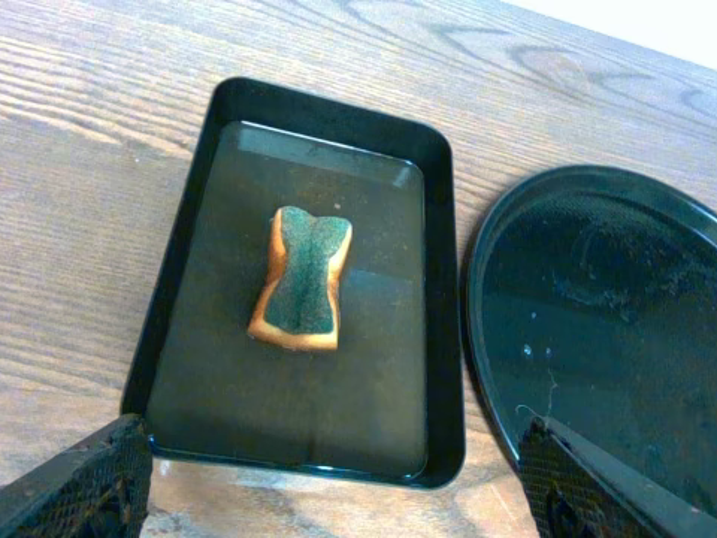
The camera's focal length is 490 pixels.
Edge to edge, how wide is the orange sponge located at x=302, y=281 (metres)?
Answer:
Maybe 0.047 metres.
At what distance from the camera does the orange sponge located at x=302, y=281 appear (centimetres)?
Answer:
Around 30.1 centimetres.
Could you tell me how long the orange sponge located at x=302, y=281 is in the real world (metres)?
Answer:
Around 0.088 metres long.
